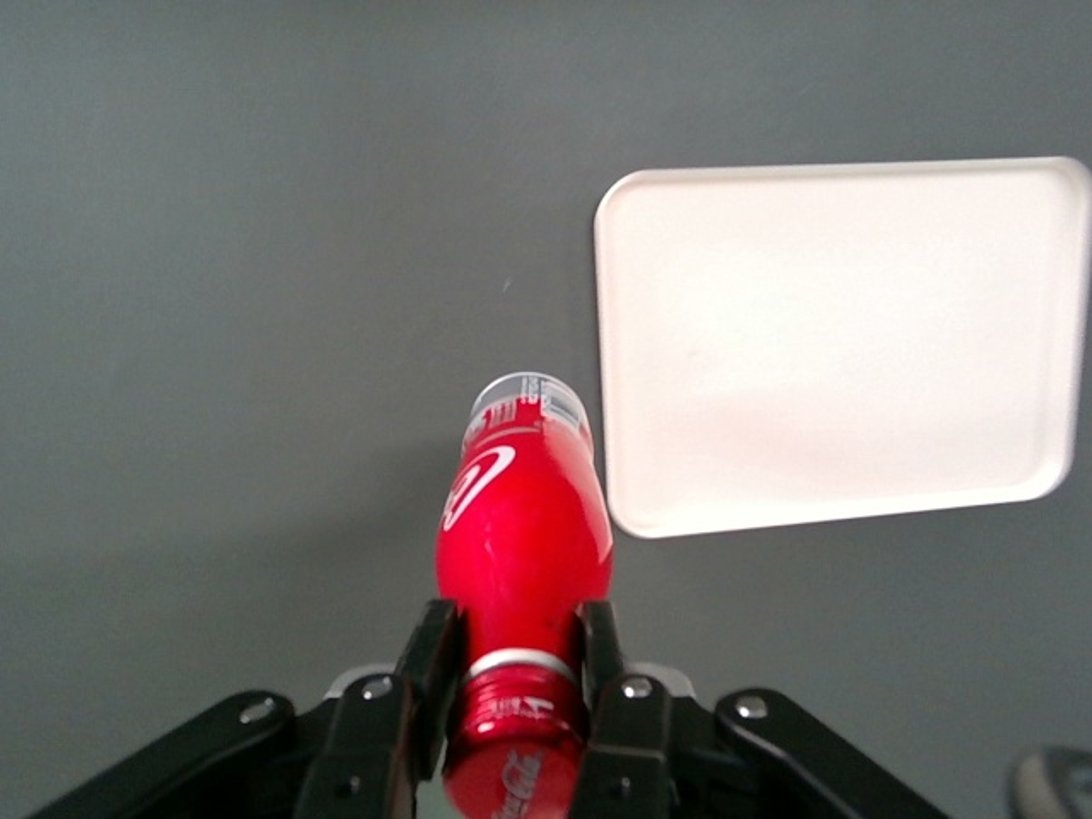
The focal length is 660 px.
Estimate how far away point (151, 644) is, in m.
0.48
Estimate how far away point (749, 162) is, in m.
0.47
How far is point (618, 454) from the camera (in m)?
0.50
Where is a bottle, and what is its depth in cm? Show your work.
Location: (524, 553)
Opposite edges: (441, 595), (604, 595)
Apparent size = 604 − 441 = 163 px
Actual size ≈ 4.4 cm
Depth = focal length × actual size / apparent size = 660 × 4.4 / 163 = 17.8 cm
